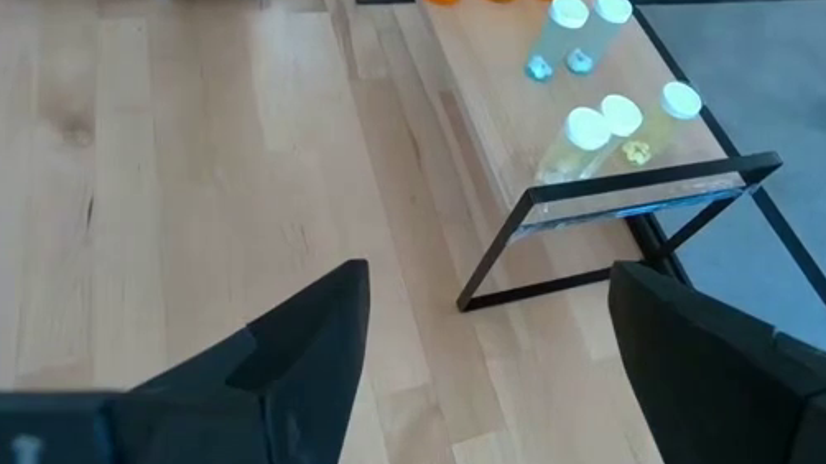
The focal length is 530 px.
Looking at the gripper camera image, is the white round cap @ (588, 129) wider than 0.5 inches? Return a boolean.
Answer: True
answer left or right: which way must the white round cap @ (588, 129) move to be horizontally centred in the image?
Answer: Left
From the small bottle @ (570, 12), which vertical direction in the image leads to the white round cap @ (588, 129)? Say up or down.
Answer: Down
